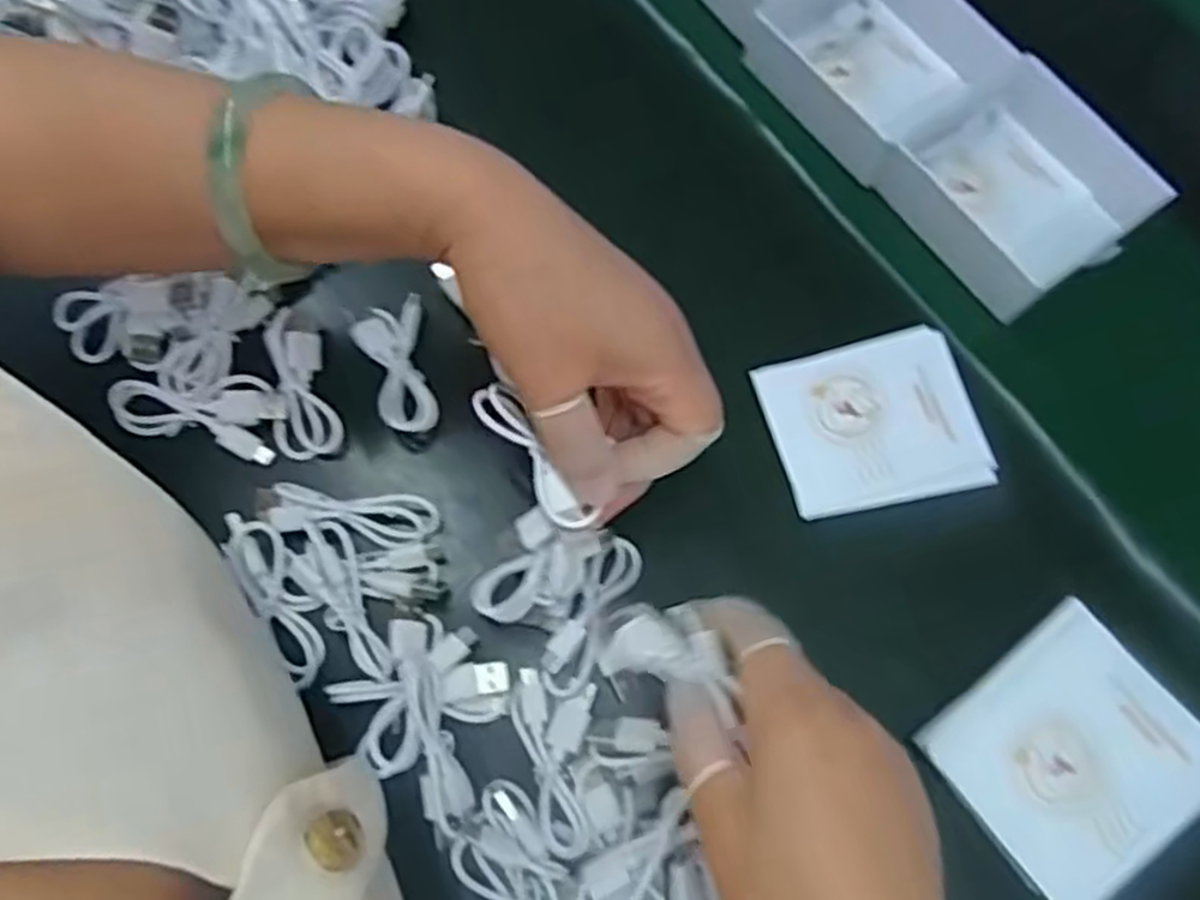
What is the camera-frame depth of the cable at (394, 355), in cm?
40.3
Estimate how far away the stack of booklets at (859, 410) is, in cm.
41.5
